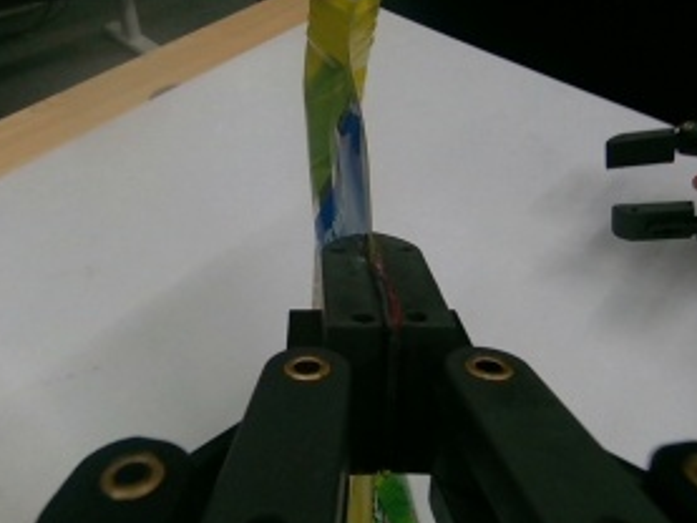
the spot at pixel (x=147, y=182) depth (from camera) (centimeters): 38.5
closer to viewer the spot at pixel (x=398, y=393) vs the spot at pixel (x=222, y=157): spot at pixel (x=398, y=393)
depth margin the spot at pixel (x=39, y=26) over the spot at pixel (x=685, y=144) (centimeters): 137.0
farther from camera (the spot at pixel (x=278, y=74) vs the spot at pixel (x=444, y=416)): spot at pixel (x=278, y=74)
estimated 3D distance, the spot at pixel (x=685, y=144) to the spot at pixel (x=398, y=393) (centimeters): 35.0
